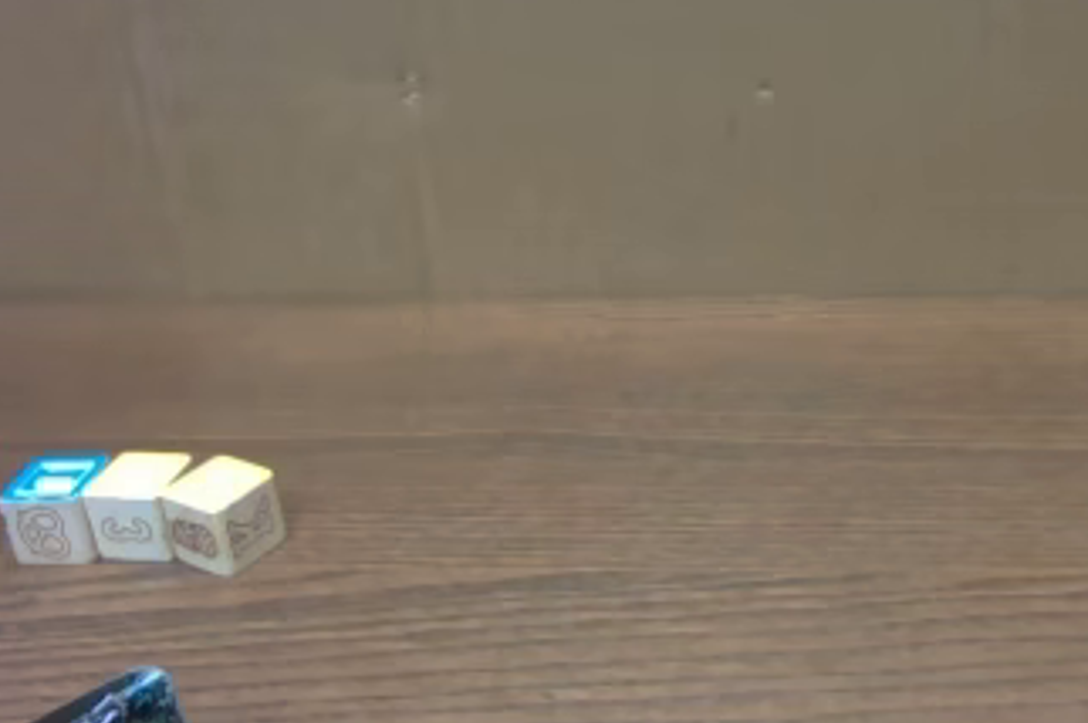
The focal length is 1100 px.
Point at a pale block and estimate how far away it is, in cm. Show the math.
Position in the image: (221, 508)
Edges: (209, 462), (237, 573)
Apparent size = sqrt((237 - 209)**2 + (573 - 462)**2) = 114 px
Real size ~ 4.3 cm
Depth = focal length * real size / apparent size = 1100 * 4.3 / 114 = 41.5 cm
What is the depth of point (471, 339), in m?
0.58
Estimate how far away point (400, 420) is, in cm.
50.8
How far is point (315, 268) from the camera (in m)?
0.63
